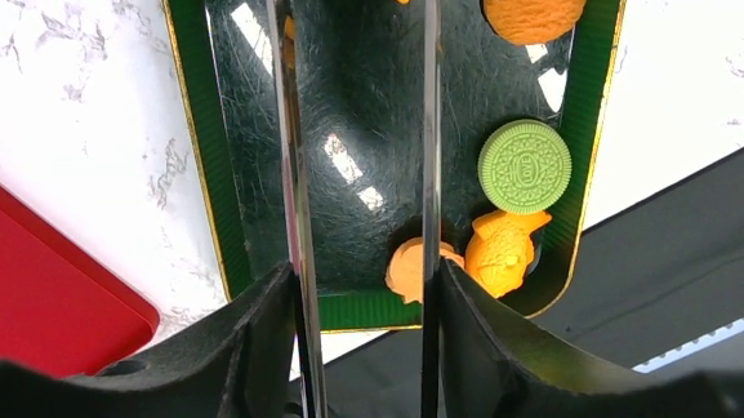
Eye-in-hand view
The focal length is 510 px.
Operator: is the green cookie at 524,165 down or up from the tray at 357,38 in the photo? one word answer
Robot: down
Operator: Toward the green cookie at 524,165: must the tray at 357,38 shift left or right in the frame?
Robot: right
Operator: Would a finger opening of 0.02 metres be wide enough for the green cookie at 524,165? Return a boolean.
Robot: False
